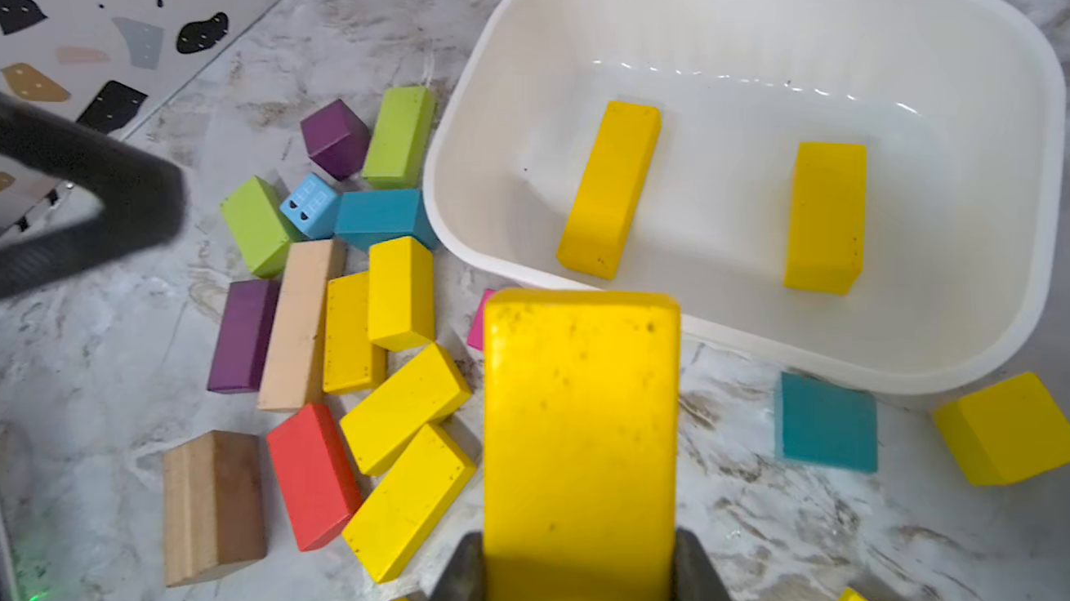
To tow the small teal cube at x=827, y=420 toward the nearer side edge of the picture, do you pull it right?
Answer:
Yes
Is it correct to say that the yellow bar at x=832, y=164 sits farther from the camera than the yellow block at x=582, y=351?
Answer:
Yes
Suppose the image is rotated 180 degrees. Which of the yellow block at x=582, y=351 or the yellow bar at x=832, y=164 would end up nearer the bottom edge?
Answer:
The yellow bar
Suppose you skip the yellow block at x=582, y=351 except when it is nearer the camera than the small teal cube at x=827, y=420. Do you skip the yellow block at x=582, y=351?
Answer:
No
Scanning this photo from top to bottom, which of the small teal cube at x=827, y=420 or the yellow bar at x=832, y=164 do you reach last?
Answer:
The small teal cube
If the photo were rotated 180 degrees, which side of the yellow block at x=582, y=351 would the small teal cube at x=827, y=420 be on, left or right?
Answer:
Left
